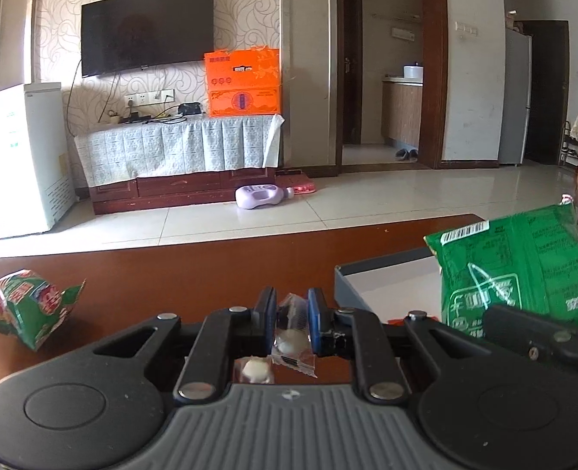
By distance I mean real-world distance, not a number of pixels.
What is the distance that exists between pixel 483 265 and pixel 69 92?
8.350ft

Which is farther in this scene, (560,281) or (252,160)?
(252,160)

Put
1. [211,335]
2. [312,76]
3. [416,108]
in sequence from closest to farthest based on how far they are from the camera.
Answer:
1. [211,335]
2. [312,76]
3. [416,108]

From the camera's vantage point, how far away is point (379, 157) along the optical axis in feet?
9.873

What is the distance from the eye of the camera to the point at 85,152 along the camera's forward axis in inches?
62.96

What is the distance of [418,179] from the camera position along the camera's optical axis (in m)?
2.348

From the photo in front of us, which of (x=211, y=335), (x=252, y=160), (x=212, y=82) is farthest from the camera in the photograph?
(x=252, y=160)

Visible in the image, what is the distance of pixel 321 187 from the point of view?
7.149ft

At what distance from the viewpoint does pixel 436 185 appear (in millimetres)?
2225

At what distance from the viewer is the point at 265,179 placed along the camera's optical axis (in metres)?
1.938

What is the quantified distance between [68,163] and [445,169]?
10.177ft

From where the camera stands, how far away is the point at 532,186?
89.09 inches

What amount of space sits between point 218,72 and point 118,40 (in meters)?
0.847

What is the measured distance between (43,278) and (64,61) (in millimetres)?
2194

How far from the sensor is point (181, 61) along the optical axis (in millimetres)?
1874

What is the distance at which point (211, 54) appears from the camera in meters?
1.526

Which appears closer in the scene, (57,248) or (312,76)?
(57,248)

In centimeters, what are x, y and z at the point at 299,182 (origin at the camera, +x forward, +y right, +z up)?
(214.1, 6.8, 35.3)

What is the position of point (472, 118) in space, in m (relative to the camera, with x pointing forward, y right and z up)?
(2.522, 1.725, 1.073)

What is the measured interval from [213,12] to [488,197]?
2.319 m

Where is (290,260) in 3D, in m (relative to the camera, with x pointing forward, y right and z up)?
(0.438, 0.003, -0.035)

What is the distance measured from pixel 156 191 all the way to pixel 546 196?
9.699 feet

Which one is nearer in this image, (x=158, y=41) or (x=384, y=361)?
(x=384, y=361)
